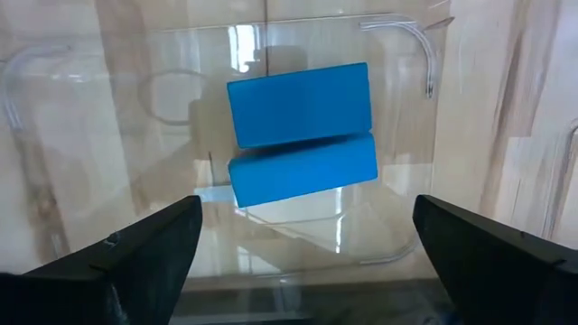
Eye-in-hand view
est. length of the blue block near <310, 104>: 59 millimeters
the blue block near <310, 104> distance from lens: 127 millimeters
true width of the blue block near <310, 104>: 29 millimeters
